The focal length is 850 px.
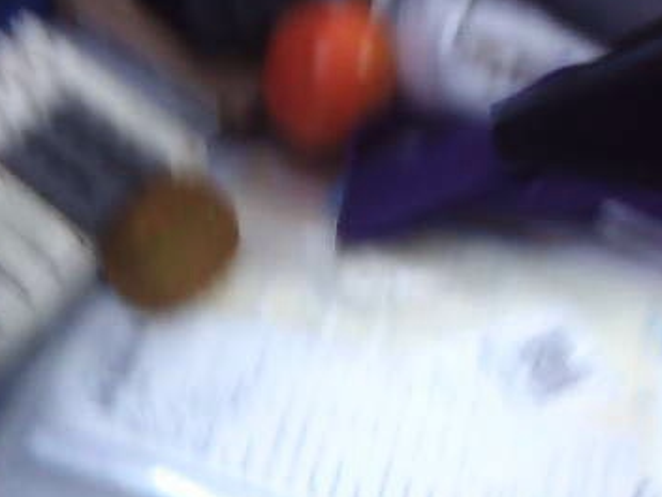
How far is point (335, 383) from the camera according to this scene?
407mm

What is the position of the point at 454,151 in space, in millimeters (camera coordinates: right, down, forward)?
(58, -46, 415)

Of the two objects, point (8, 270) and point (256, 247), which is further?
point (256, 247)

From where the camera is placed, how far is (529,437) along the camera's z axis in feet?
1.30

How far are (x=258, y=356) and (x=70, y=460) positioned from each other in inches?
3.94

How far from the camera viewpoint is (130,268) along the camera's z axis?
1.284ft

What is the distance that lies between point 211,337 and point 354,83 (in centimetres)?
15.0

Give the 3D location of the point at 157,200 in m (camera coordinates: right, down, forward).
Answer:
(-0.082, -0.023, 0.399)

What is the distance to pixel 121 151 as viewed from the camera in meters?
0.44

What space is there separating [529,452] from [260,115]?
0.782 ft

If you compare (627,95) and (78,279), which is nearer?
(627,95)

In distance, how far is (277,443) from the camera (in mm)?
390

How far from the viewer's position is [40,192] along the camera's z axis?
425 mm

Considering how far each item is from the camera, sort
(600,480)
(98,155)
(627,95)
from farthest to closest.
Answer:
(98,155) > (600,480) > (627,95)

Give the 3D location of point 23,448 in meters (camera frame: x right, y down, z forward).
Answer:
(-0.143, 0.093, 0.386)

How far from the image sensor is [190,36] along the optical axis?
1.651 ft

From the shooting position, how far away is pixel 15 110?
0.44 m

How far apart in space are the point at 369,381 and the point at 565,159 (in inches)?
10.09

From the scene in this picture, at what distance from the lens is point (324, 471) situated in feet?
1.26

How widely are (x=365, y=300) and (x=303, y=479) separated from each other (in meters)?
0.10

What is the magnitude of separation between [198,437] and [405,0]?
0.27 metres

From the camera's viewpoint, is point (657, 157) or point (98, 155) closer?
point (657, 157)

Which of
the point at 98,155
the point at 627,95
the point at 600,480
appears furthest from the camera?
the point at 98,155
